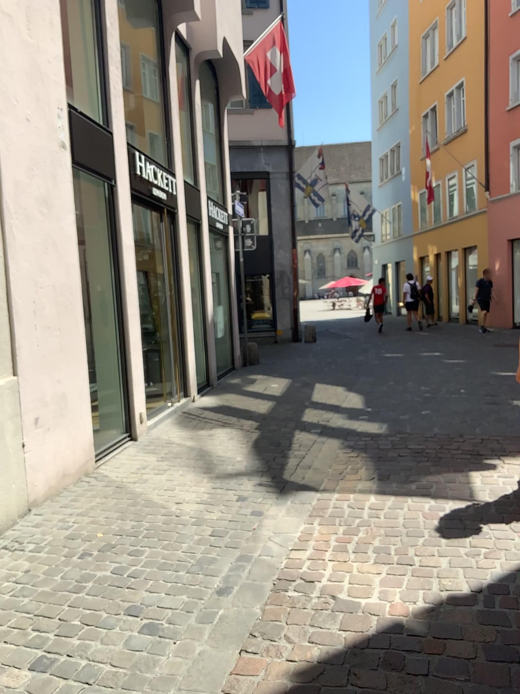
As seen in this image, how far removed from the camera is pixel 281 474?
4.24m

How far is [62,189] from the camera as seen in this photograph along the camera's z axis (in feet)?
13.6

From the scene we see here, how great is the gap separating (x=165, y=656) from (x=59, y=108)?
3.66m

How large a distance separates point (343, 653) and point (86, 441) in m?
2.88

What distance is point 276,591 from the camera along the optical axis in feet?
8.65

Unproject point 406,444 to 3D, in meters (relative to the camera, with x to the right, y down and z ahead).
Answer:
(1.16, 0.80, 4.67)

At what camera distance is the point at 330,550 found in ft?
9.80

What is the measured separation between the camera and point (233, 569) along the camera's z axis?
9.44 ft

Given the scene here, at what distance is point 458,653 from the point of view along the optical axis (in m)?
2.09

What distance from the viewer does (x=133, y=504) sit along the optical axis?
3789mm

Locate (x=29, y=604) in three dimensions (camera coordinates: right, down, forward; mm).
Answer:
(-1023, 1147, 2580)

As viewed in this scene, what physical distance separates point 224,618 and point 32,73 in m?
3.46

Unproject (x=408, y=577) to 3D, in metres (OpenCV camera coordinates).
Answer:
(0.67, 1.06, 2.65)

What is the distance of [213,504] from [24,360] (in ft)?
4.91

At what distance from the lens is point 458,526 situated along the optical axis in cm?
313

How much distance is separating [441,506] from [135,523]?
1.81 metres

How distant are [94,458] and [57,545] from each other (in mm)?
1641

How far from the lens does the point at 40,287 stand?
3.84 m
